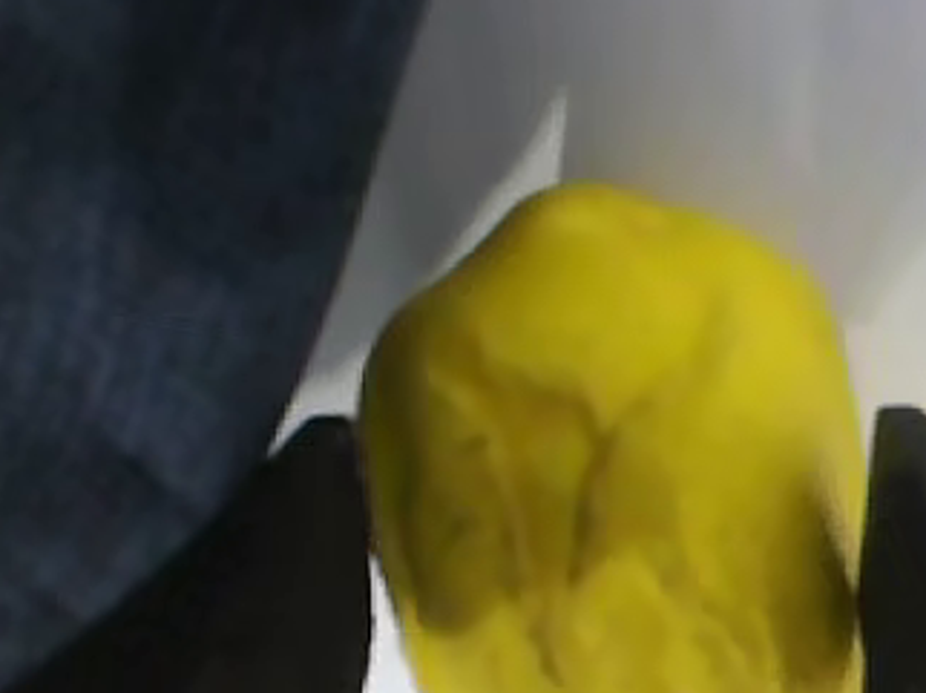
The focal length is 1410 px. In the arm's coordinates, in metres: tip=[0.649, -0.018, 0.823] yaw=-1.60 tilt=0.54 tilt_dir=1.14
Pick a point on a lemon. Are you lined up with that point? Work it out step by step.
Lemon: at (613, 556)
Where the gripper would land: (605, 509)
Gap right in the image ≈ 0.003 m
Gap up in the image ≈ -0.002 m
Image right, in the arm's axes = (cos(yaw), sin(yaw)) = (cos(-1.60), sin(-1.60)) = (-0.029, -1.000)
Image up, in the arm's axes = (-sin(yaw), cos(yaw)) = (1.000, -0.029)
Move = gap right · image right + gap up · image up = 0.003 · (-0.029, -1.000) + (-0.002) · (1.000, -0.029) = (-0.002, -0.003) m
New position = tip + move = (0.649, -0.018) + (-0.002, -0.003) = (0.647, -0.021) m
Distance to move = √((-0.002)² + (-0.003)²) = 0.004 m
Lined up (within 0.02 m)? 0.004 < 0.02, so yes
